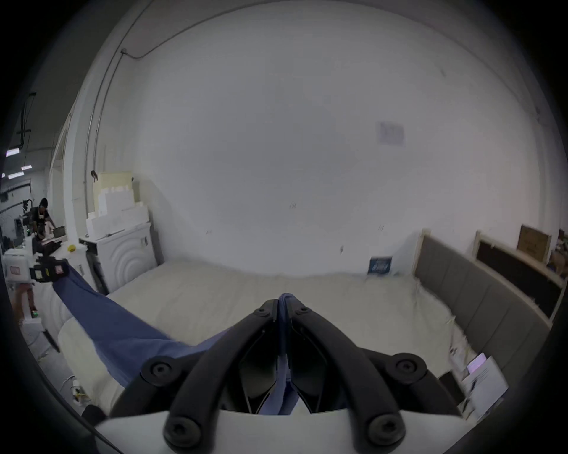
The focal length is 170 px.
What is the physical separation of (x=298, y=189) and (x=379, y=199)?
0.551m

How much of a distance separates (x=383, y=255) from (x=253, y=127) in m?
1.279

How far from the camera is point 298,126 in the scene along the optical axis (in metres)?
0.965

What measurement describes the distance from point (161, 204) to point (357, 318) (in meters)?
1.692

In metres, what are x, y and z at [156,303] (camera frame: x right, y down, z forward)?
(-0.705, 0.423, 0.693)

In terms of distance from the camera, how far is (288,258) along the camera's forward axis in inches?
46.26

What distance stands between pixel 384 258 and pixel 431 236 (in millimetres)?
382

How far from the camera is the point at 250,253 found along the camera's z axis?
1.208 metres

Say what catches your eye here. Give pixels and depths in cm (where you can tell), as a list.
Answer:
- cream cover [338,301]: 82.2 cm
- phone [453,387]
- grey headboard [479,294]
- person [43,212]

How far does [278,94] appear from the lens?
0.915m

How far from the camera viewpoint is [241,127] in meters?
1.006

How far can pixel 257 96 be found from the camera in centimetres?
93.1

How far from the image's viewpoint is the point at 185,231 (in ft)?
4.145

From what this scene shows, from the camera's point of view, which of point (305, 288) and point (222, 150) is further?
point (222, 150)

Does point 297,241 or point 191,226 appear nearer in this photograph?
point 297,241

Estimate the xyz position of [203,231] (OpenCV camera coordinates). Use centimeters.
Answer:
(-64.0, 3.0, 123.3)

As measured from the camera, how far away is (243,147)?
3.412ft

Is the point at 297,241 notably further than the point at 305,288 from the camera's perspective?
Yes
